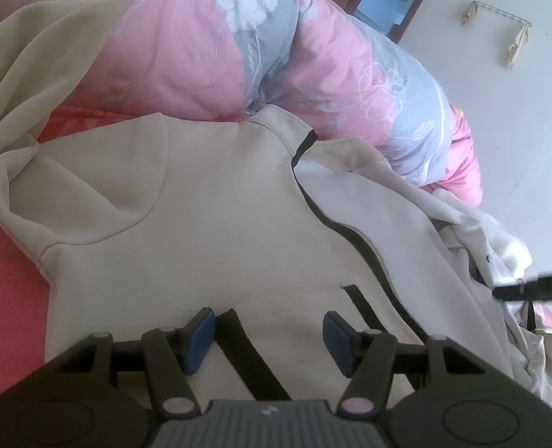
distance camera to the point at column 368, row 168 ... 45.2 centimeters
the point at column 470, row 167 or the point at column 134, row 152 in front ... the point at column 134, row 152
measured depth of the point at column 389, row 259 ... 28.8 centimeters
